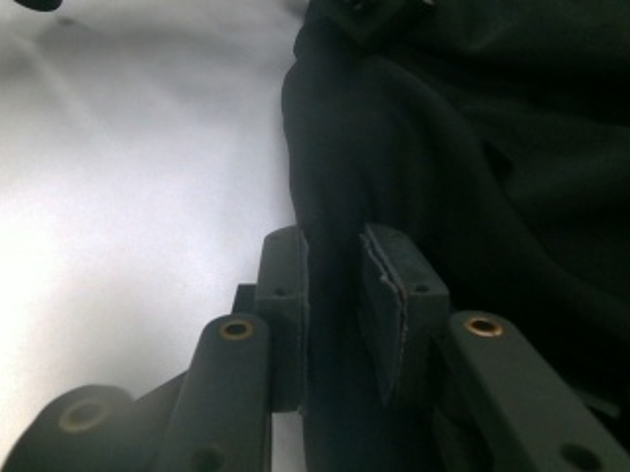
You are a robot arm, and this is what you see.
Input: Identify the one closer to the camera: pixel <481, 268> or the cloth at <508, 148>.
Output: Pixel <481, 268>
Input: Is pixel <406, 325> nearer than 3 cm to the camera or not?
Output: No
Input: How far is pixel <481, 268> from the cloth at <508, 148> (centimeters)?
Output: 5.9 cm
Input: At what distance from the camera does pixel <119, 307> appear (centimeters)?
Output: 11.8 cm
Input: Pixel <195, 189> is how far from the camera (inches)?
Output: 5.5 in
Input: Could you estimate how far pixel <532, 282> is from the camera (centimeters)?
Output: 10.0 cm
